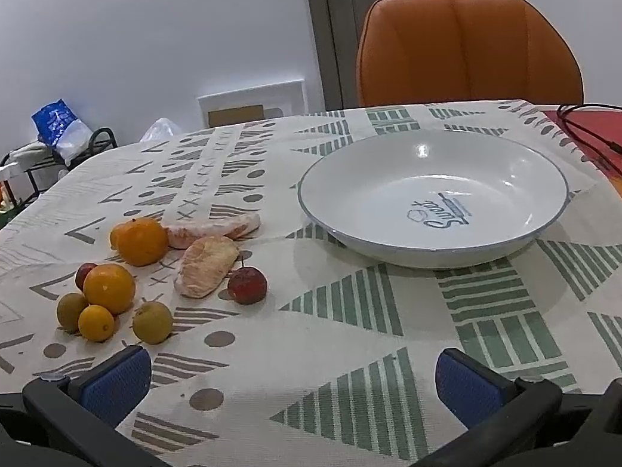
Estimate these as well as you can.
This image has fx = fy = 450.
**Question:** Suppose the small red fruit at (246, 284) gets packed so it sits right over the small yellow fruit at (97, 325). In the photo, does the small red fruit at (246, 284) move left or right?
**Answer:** Left.

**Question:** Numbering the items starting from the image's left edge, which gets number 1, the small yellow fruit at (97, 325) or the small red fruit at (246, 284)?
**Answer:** The small yellow fruit.

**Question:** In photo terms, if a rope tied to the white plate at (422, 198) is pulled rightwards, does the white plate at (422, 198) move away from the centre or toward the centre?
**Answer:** Away from the centre.

